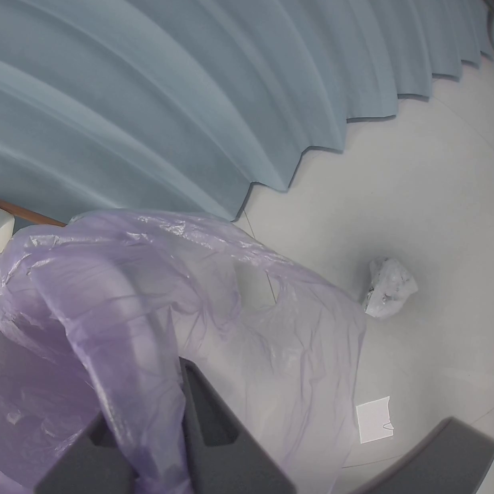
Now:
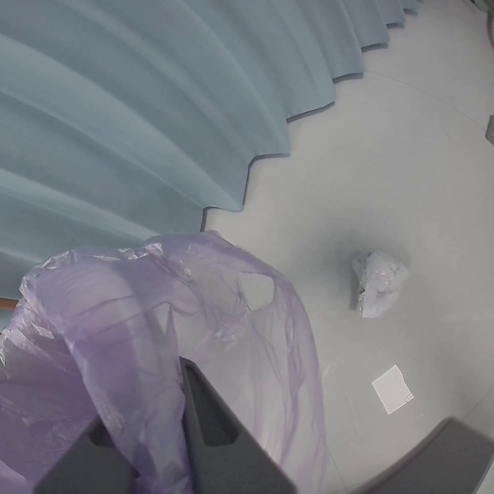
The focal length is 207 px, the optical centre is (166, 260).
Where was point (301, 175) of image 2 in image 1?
[348, 174]
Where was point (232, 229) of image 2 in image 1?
[272, 207]
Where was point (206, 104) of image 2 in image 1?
[275, 88]
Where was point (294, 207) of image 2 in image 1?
[334, 202]
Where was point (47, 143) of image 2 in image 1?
[127, 92]
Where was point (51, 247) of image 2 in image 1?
[108, 184]
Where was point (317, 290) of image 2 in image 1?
[333, 280]
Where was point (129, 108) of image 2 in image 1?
[207, 77]
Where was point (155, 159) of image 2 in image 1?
[219, 127]
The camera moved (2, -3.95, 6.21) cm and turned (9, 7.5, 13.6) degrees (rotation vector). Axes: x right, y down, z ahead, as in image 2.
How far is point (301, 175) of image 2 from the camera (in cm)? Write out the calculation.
Same point in image 1: (348, 174)
Lens distortion: too large to triangulate
Estimated depth ≈ 46.4 cm
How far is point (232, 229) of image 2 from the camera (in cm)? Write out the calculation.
Same point in image 1: (272, 207)
Lens distortion: too large to triangulate
Estimated depth ≈ 58.9 cm
